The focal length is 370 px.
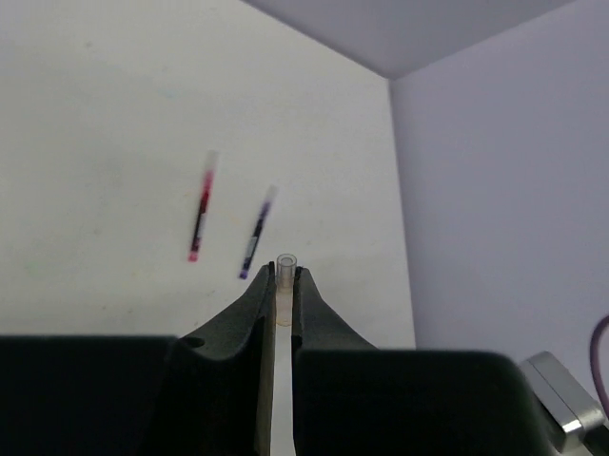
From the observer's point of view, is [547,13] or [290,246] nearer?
[290,246]

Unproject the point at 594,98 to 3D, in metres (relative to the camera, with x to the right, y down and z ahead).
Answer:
(0.480, -0.218, 0.607)

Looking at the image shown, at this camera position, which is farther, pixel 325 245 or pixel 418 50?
pixel 418 50

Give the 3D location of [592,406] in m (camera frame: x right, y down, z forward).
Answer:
(0.147, 0.090, 0.188)

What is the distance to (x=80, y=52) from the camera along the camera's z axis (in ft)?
1.227

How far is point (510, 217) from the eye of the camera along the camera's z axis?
0.694m

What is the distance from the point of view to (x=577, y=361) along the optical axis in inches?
24.69

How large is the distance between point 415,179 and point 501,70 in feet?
0.855

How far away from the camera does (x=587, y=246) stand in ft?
2.019

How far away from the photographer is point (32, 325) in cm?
32.2

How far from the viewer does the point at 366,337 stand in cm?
66.6

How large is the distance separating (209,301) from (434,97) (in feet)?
2.094

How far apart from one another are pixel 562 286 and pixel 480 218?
7.17 inches

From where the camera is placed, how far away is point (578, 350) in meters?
0.627

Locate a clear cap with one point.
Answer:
[285,260]

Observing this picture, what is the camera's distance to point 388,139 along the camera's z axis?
79.8 cm

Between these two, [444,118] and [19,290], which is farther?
[444,118]

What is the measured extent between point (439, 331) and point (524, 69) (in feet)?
1.756
